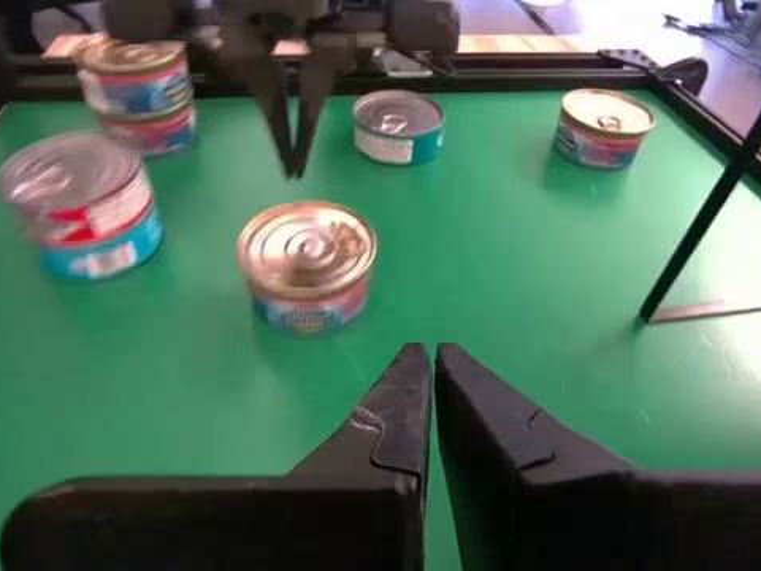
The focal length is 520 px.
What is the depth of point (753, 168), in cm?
49.9
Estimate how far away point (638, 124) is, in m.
0.470
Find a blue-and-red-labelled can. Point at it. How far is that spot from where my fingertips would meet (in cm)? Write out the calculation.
Where the fingertips would meet: at (442, 370), depth ≈ 10.9 cm
Blue-and-red-labelled can: at (608, 121), depth ≈ 47.1 cm
Ahead = object depth − fingertip depth = 47.1 − 10.9 = 36.2 cm
Right of the fingertips ≈ 18.8 cm
Down from the fingertips ≈ -16.6 cm
Total distance = √(ahead² + right² + down²) = √(36.2² + 18.8² + (-16.6)²) = 44.0 cm
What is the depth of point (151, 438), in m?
0.270
